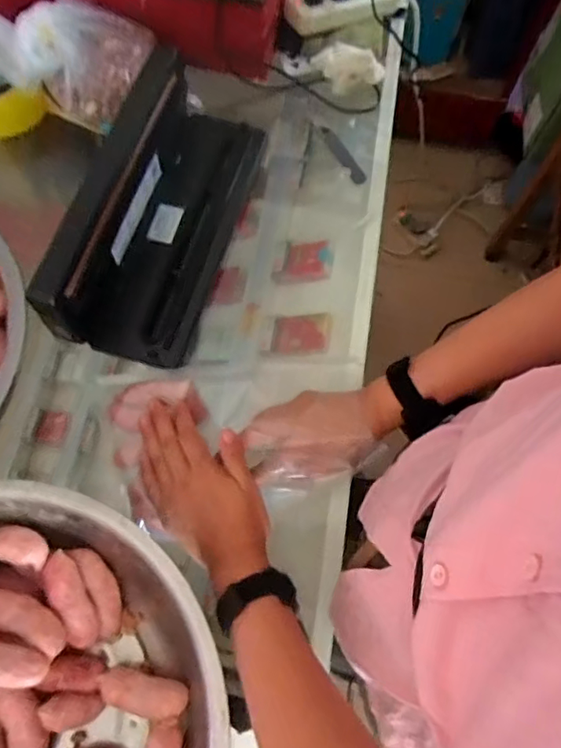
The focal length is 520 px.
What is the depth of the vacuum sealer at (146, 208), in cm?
59.9
